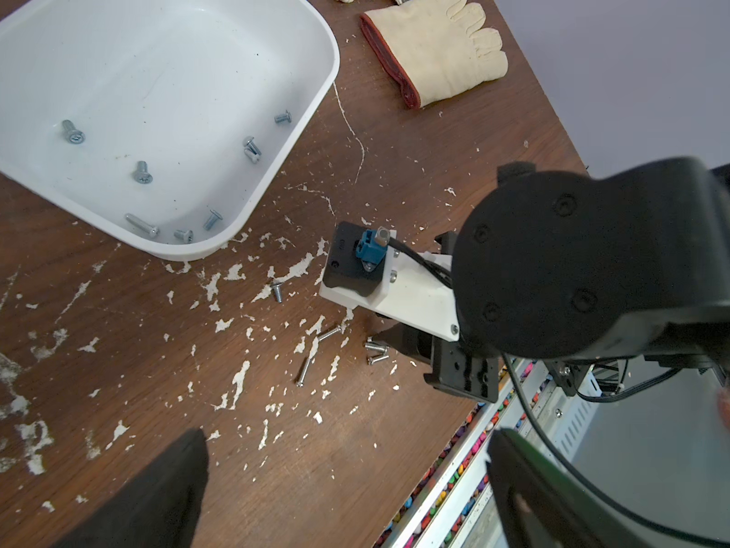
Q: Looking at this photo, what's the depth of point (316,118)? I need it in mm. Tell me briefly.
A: About 321 mm.
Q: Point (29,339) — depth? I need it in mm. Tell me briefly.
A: Maybe 182 mm.
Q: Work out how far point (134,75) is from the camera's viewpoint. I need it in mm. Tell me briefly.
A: Approximately 239 mm.
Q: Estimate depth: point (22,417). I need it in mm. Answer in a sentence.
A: It's 174 mm away.
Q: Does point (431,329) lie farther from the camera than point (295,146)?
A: No.
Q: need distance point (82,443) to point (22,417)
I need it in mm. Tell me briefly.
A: approx 36 mm
